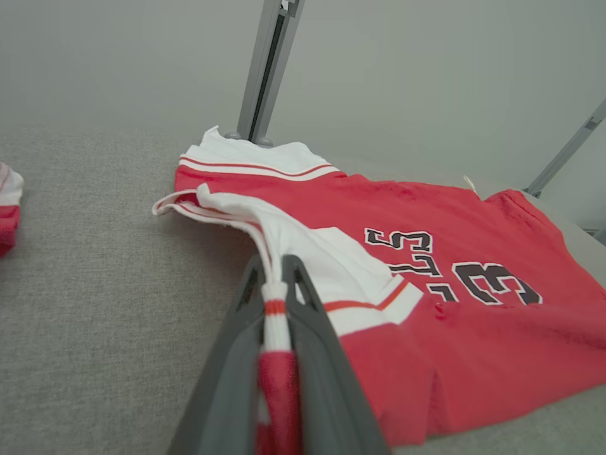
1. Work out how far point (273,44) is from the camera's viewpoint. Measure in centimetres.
57.8 cm
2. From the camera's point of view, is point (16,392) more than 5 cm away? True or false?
true
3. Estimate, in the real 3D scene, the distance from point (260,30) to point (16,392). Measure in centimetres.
60.2 cm
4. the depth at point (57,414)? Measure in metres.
0.101 m
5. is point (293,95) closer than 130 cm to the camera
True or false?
true
